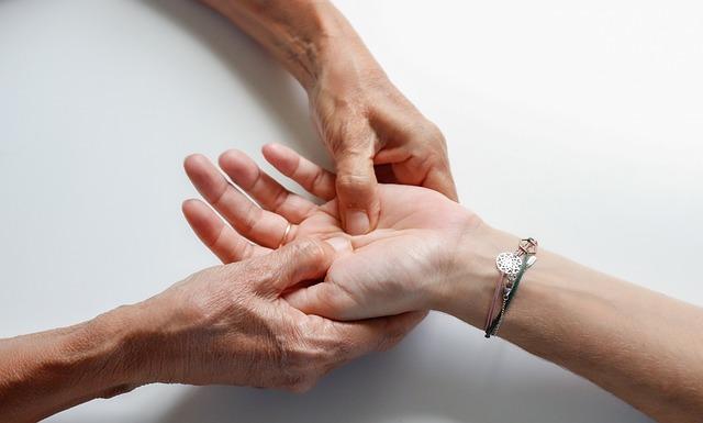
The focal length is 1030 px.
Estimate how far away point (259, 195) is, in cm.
62.9
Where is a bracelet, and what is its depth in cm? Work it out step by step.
Location: (509, 281)
Opposite edges: (486, 336), (527, 238)
Size in pixels = √((527 - 486)² + (336 - 238)²) = 106 px
Physical size ≈ 6.0 cm
Distance from the camera = focal length · physical size / size in pixels = 1030 · 6.0 / 106 = 58.3 cm
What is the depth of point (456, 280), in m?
0.584
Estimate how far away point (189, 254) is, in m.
0.625
